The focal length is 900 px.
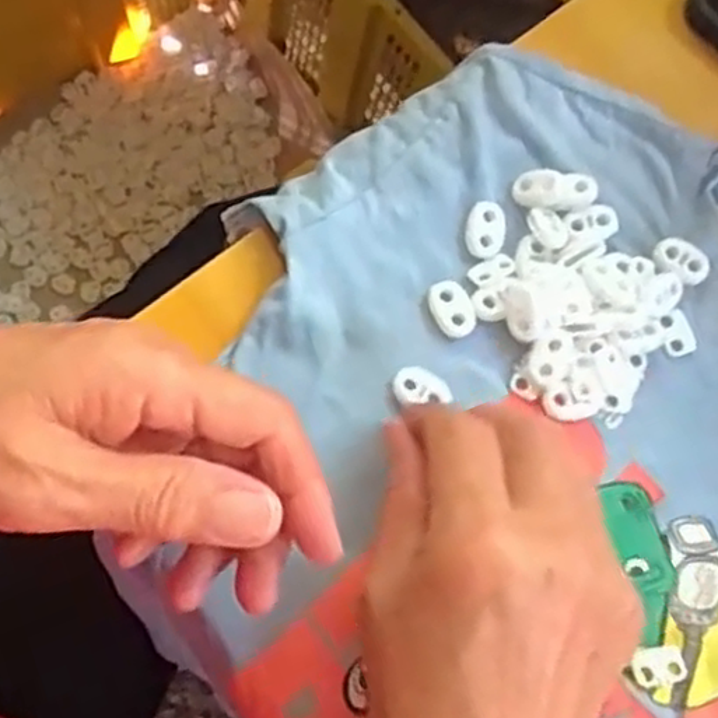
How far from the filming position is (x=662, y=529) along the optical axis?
1.112ft

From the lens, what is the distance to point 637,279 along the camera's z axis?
354 mm

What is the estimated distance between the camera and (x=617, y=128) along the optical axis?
371 mm

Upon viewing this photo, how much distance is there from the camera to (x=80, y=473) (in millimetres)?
233

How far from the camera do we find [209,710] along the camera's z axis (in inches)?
31.72

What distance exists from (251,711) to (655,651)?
0.15 meters

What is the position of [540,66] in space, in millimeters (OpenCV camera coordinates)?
(76, -123, 374)

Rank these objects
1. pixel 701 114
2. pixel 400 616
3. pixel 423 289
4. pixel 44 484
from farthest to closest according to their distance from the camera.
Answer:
1. pixel 701 114
2. pixel 423 289
3. pixel 400 616
4. pixel 44 484

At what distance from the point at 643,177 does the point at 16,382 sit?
260 millimetres

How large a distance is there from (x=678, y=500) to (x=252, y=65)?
0.72 m

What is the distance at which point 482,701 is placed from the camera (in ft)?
0.82

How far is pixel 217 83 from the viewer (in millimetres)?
927

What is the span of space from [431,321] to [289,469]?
0.383 ft

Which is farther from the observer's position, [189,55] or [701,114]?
[189,55]

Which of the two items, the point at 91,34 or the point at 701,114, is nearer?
the point at 701,114

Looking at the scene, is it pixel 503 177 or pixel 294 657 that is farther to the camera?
pixel 503 177

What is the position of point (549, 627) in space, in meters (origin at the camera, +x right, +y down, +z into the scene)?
(0.054, 0.076, 0.255)

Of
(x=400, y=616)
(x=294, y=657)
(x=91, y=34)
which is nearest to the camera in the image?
(x=400, y=616)

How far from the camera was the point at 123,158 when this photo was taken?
0.89 meters

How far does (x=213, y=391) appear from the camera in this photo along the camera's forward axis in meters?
0.25

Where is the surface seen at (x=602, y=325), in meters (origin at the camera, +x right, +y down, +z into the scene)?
(0.093, -0.013, 0.342)

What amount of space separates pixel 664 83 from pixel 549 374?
15.6cm
